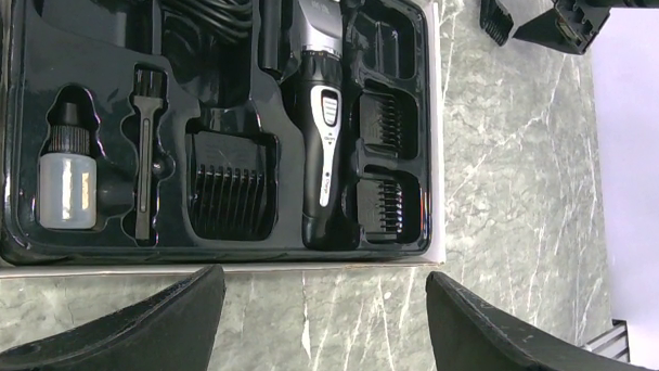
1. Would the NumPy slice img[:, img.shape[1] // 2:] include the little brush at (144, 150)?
no
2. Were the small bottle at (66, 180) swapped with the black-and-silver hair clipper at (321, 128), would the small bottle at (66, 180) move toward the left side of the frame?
no
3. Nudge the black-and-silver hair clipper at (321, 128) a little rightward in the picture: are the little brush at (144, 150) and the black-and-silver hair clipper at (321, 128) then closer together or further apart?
further apart
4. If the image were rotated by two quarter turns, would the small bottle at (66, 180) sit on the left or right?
right
